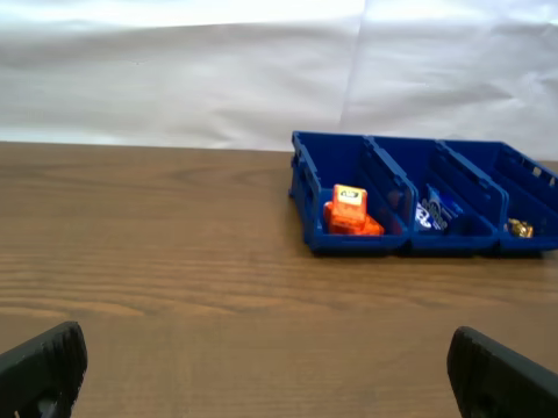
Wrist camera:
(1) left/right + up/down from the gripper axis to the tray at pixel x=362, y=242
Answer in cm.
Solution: 8.6 cm to the right, 12.3 cm down.
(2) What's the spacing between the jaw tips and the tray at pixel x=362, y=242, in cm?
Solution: Roughly 29.9 cm.
